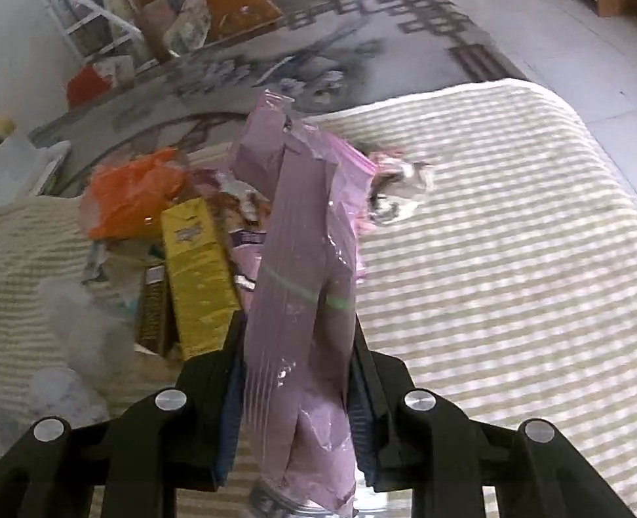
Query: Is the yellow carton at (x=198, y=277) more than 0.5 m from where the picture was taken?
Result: No.
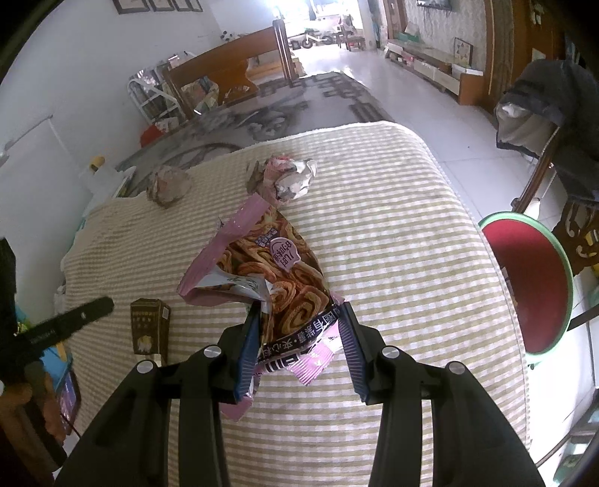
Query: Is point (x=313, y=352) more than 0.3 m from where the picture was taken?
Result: No.
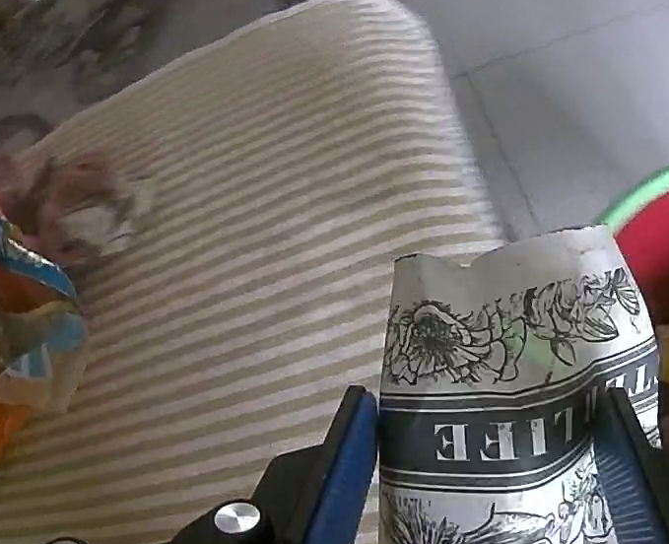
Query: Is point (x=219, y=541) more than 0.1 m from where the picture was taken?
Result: No.
